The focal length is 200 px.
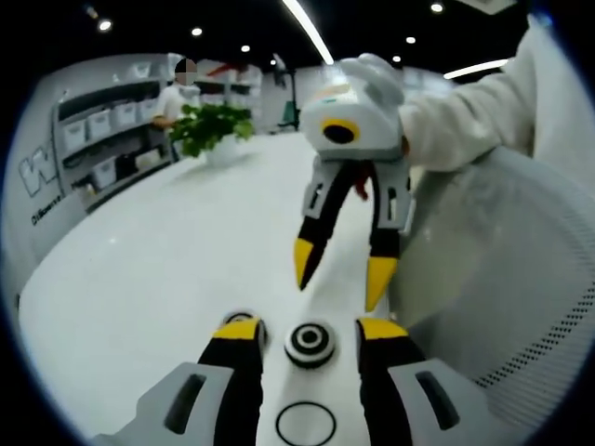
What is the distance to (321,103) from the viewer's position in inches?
4.50

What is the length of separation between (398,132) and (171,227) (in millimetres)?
419

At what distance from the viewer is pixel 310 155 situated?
77.6cm

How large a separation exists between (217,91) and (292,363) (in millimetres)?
4011

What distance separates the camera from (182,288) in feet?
0.692

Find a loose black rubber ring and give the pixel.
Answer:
(306, 424)

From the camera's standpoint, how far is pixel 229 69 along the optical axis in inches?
106.31

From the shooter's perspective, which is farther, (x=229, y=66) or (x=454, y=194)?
(x=229, y=66)

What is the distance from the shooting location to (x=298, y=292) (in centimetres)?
20.9

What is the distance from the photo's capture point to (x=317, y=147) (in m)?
0.158

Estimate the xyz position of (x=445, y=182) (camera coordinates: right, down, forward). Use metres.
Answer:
(0.188, -0.061, 0.210)

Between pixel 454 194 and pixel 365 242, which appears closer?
pixel 454 194

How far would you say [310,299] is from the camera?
200 mm

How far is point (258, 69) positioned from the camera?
137.13 inches

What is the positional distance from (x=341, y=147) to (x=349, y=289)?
0.147 metres

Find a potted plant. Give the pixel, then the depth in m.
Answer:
(215, 129), 0.636 m

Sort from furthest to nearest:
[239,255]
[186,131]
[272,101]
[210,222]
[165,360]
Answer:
[272,101]
[186,131]
[210,222]
[239,255]
[165,360]

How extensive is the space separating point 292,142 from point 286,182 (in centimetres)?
77.0

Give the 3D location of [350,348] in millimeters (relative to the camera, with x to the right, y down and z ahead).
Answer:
(40, 107, 149)
